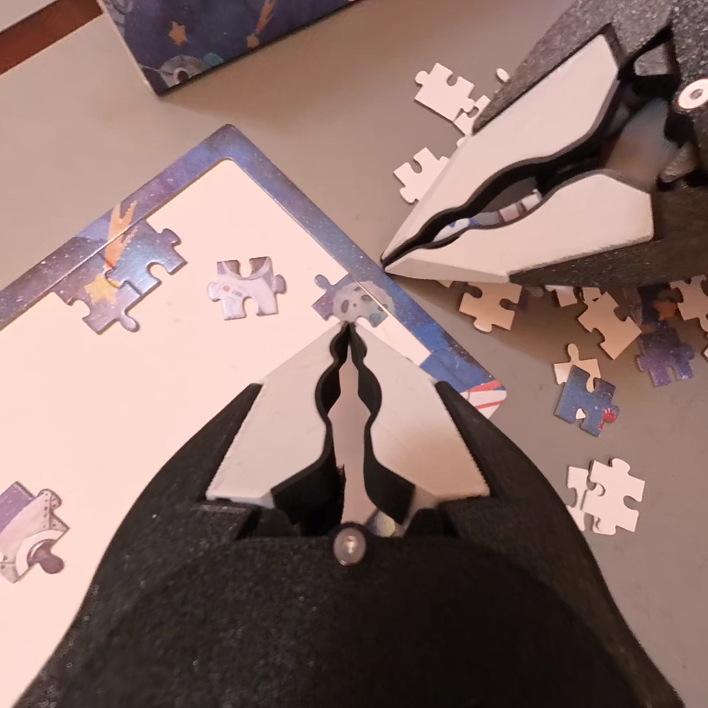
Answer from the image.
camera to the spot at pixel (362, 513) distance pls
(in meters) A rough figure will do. 0.15 meters
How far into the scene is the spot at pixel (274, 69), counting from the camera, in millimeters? 174 millimeters
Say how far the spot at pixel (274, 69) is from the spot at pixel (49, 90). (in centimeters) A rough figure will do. 12 centimeters
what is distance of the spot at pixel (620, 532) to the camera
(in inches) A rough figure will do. 6 inches
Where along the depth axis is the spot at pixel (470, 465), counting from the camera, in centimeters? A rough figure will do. 7 centimeters
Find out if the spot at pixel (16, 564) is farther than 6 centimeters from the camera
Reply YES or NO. YES
